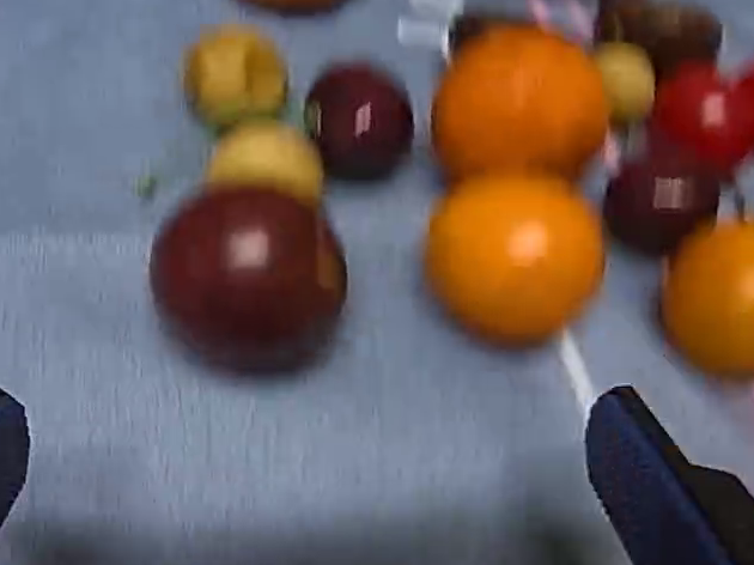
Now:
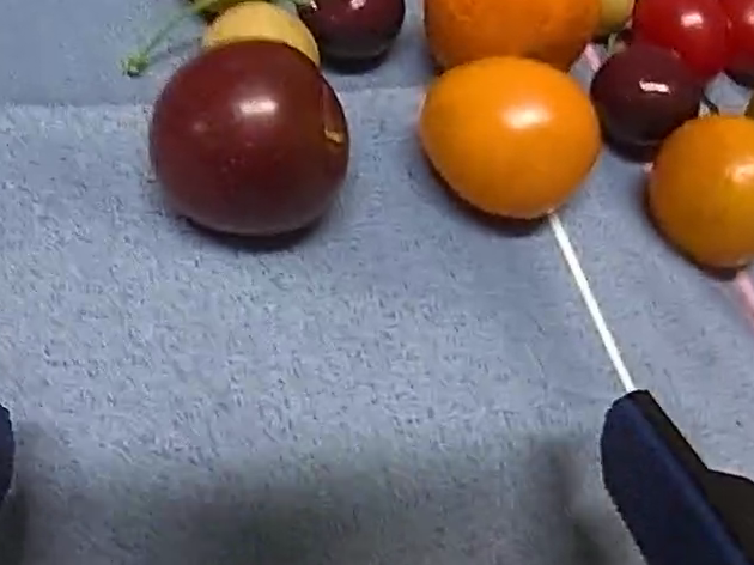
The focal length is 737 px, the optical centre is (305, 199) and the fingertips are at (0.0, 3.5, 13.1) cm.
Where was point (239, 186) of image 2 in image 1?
[238, 324]
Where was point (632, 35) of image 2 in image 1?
[652, 126]
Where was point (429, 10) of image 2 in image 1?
[436, 122]
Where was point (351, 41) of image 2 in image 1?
[359, 160]
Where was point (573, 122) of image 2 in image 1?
[578, 239]
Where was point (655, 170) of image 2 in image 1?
[669, 278]
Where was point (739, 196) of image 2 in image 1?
[749, 311]
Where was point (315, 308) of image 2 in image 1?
[315, 437]
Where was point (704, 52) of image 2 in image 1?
[725, 144]
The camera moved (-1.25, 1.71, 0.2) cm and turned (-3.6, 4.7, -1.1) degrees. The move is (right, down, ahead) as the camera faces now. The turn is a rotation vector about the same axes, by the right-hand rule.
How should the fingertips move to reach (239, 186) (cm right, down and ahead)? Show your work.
In image 1: (238, 324)
Lens distortion: small
With the camera's turn undone = (238, 324) rotated by (3.6, -4.7, 1.1) degrees = (175, 276)
Shift in y = 276 - 186 = 90 px
Pixels from centre = 276 - 199 = 77 px
Depth = (focal length * move down - pixels from centre * move ahead) / shift = (737 * 1.71 - 77 * 0.2) / 90 = (1260.27 - 15.4) / 90 = 1244.87 / 90 = 13.8 cm
Right of the camera = (x - centre x) * depth / focal length = (239 - 305) * 13.8 / 737 = -1.2 cm
Down from the camera = (y - centre y) * depth / focal length = (186 - 199) * 13.8 / 737 = -0.2 cm
From the fingertips = (right, down, depth) - fingertips = (-1.2, -0.2, 13.8) - (0.0, 3.5, 13.1) = (-1.2, -3.7, 0.7) cm
Between the fingers? no
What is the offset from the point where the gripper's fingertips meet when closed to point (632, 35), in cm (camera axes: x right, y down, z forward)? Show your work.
In image 1: (652, 126)
Lens distortion: too large to triangulate
Depth ≈ 19.3 cm
Right of the camera ≈ 9.4 cm
Down from the camera ≈ -4.7 cm
From the fingertips = (right, down, depth) - fingertips = (9.4, -4.7, 19.3) - (0.0, 3.5, 13.1) = (9.4, -8.2, 6.2) cm
Between the fingers? no
